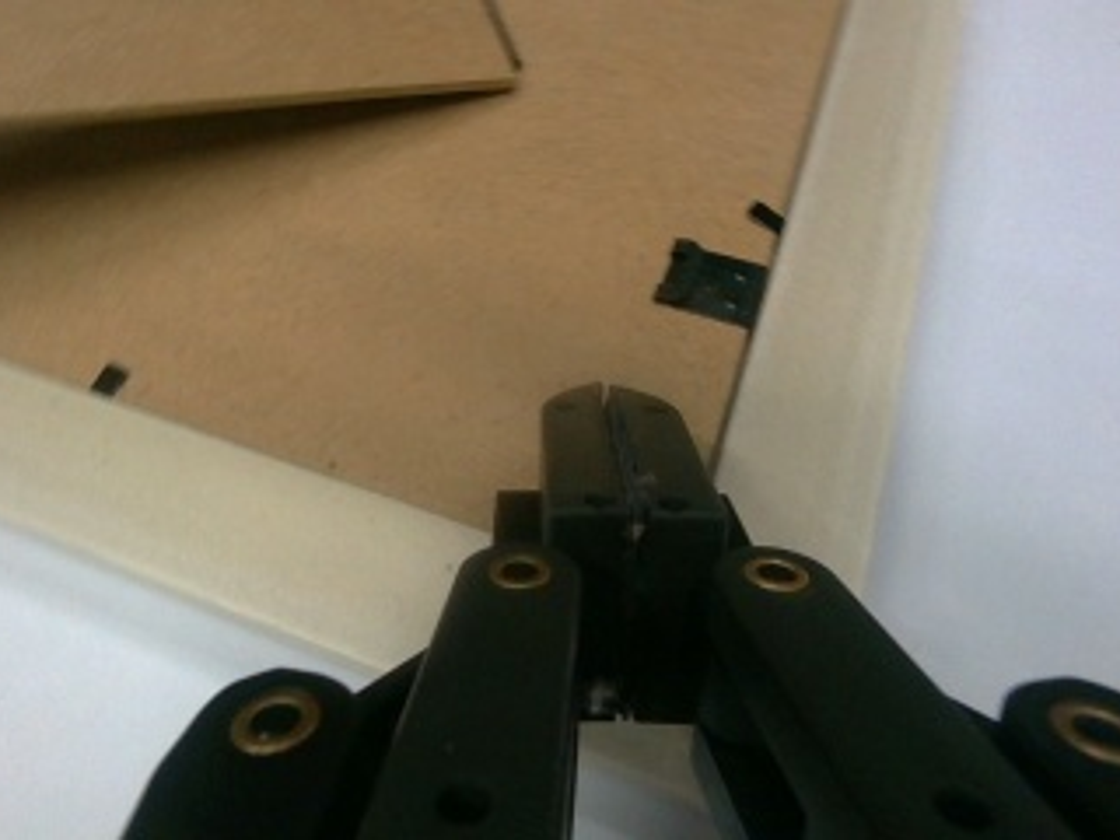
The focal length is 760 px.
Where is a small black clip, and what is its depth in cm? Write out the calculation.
Position in the image: (705, 285)
Edges: (665, 269), (761, 301)
Apparent size = √((761 − 665)² + (301 − 269)²) = 101 px
True size ≈ 1.8 cm
Depth = focal length × true size / apparent size = 760 × 1.8 / 101 = 13.5 cm
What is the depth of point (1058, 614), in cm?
11.9
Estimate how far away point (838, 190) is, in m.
0.156
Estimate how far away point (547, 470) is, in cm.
8.4
